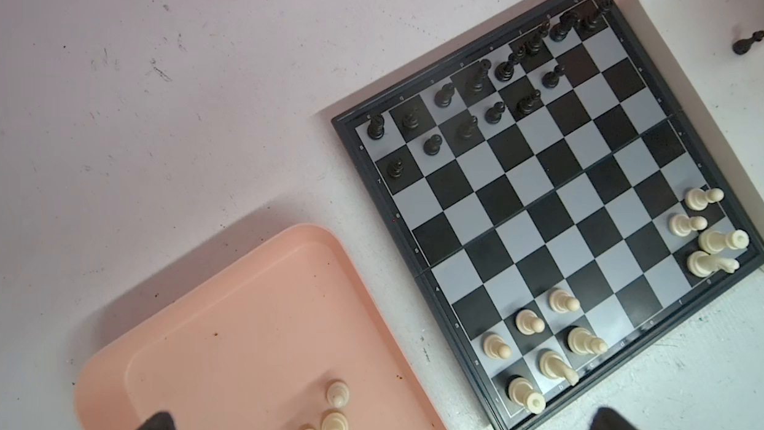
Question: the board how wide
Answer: about 25 cm

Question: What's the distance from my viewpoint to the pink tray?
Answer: about 29 cm

